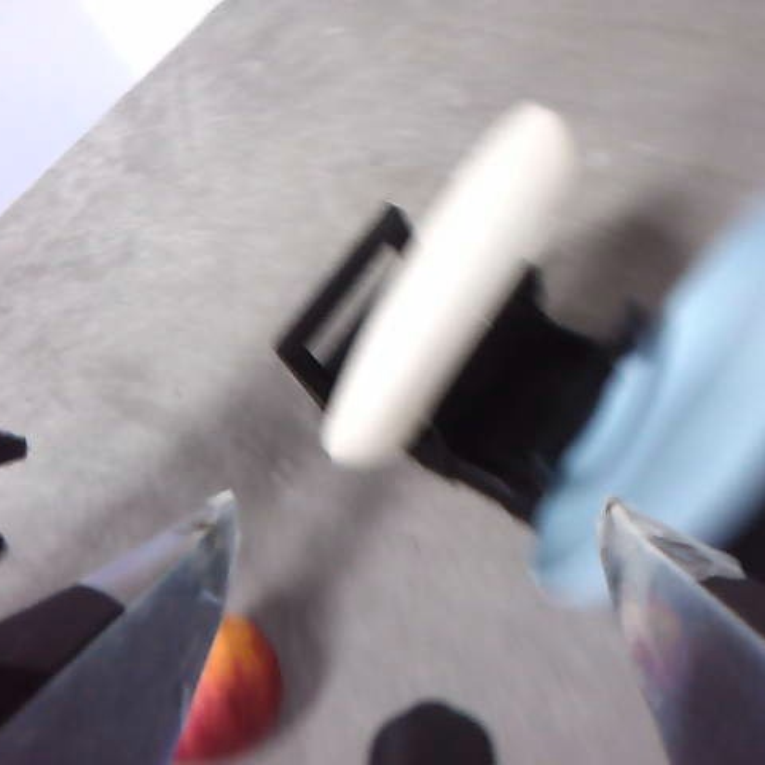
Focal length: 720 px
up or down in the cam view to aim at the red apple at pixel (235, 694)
down
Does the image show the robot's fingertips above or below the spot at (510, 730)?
above
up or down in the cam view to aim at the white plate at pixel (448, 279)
up
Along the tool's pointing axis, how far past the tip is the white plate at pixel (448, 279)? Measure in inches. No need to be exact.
6 inches
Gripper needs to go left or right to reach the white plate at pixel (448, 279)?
right
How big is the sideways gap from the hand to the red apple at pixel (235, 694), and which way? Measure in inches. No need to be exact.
left: 3 inches
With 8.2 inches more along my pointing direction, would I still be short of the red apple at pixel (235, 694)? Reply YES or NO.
NO
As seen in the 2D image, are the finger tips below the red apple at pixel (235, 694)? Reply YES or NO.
NO
